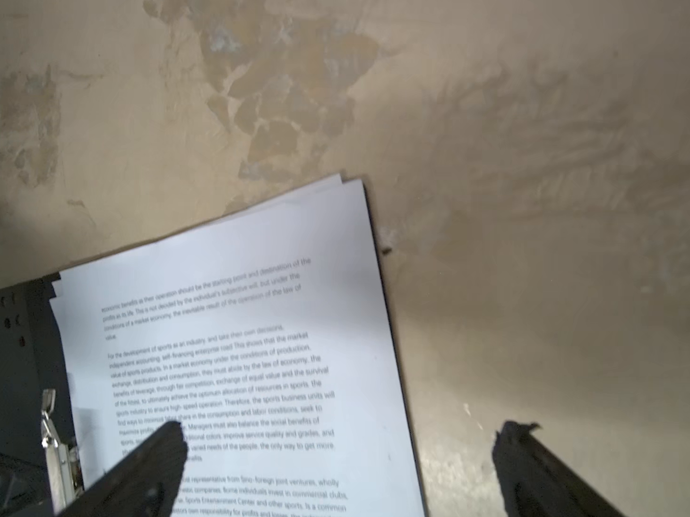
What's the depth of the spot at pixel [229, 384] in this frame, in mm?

176

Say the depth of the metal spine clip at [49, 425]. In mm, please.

217

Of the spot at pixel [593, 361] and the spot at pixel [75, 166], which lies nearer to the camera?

spot at pixel [593, 361]

